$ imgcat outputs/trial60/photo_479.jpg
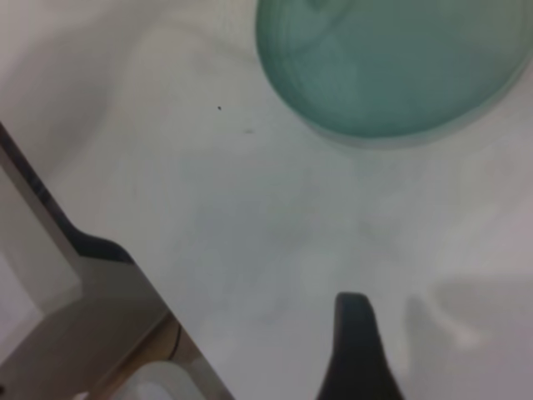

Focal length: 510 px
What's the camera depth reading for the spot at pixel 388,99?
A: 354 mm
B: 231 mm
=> A: 354 mm
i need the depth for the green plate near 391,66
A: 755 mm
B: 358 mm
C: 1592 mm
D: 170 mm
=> B: 358 mm
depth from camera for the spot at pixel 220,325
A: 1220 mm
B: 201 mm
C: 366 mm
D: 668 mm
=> C: 366 mm
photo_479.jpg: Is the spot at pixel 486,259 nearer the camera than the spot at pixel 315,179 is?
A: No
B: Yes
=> B: Yes
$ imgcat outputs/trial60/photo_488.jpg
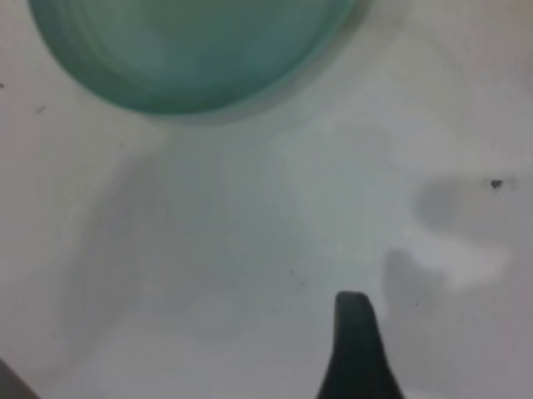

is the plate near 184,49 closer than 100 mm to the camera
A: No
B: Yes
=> A: No
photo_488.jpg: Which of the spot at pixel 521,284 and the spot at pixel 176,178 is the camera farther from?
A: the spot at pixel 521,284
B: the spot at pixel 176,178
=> B: the spot at pixel 176,178
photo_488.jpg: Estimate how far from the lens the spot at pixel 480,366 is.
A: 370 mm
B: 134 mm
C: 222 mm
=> C: 222 mm
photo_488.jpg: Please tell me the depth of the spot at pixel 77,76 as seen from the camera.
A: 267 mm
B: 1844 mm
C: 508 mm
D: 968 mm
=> A: 267 mm
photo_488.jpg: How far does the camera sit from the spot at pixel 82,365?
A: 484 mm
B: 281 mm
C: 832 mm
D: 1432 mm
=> B: 281 mm
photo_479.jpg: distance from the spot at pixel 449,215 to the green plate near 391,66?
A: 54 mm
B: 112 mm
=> B: 112 mm
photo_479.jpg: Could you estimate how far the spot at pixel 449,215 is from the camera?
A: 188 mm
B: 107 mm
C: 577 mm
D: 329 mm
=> D: 329 mm
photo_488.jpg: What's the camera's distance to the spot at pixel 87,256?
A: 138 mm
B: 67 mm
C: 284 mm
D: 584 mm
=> C: 284 mm
